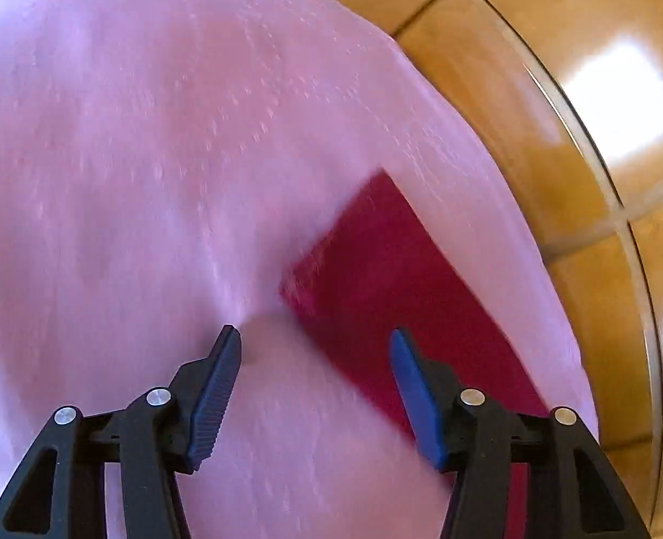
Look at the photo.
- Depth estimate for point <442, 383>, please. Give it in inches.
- Its depth is about 3.4 inches.
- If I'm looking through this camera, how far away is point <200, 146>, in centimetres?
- 13.1 centimetres, roughly.
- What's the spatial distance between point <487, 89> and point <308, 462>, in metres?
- I'd say 0.454 metres.
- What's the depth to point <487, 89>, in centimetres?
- Maybe 36.1 centimetres.
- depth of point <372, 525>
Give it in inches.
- Roughly 4.7 inches.
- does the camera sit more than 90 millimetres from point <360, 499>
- Yep
